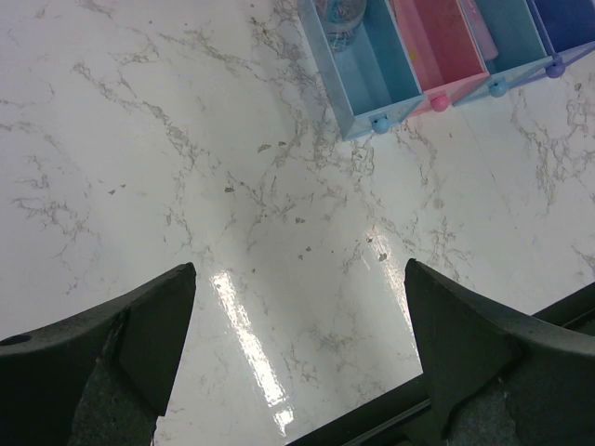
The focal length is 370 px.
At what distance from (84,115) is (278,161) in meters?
0.218

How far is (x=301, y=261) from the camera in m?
0.409

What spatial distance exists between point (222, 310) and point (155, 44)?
1.016ft

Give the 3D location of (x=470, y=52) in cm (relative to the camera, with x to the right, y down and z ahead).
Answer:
(17.5, -17.9, 37.6)

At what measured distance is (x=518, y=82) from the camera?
42.8 centimetres

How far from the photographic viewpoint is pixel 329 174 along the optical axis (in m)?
0.420

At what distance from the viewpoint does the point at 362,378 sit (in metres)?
0.406

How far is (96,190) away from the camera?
39.2cm

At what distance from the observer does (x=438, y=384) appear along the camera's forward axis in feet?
0.369

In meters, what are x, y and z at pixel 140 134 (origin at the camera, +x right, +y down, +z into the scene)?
(-0.179, -0.100, 0.401)

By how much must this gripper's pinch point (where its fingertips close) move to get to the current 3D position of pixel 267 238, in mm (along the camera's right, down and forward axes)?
(-38, -3, 258)

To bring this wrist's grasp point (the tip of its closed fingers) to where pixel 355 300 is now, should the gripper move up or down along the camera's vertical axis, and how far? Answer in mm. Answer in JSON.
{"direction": "down", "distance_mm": 68}

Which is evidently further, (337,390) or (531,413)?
(337,390)

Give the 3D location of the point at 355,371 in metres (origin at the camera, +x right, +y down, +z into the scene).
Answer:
(0.059, 0.164, 0.406)

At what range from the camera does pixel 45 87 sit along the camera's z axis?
39.4 cm

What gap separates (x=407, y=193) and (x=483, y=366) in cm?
36.0

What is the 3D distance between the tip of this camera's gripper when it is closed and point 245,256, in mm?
262

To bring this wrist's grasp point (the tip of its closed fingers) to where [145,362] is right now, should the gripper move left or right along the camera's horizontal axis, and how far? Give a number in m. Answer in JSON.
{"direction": "left", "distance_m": 0.043}

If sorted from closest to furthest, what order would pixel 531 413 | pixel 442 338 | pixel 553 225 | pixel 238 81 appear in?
pixel 531 413
pixel 442 338
pixel 238 81
pixel 553 225

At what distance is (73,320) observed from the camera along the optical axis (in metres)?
0.089

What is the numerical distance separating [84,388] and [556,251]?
511 mm

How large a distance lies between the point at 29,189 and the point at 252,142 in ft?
0.797

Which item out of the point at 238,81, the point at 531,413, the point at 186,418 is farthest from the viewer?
the point at 238,81

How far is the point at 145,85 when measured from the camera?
40.6cm

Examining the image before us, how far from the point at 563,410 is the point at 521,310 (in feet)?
1.433

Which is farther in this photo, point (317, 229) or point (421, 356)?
point (317, 229)
